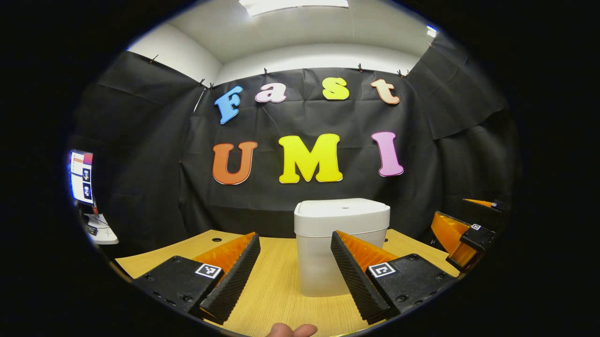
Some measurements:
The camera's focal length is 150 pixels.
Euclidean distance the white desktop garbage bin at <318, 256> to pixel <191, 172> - 988 mm.
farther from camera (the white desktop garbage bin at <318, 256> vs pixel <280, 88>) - Pixel <280, 88>.
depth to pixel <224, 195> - 829 mm.
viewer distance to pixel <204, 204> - 823 mm.
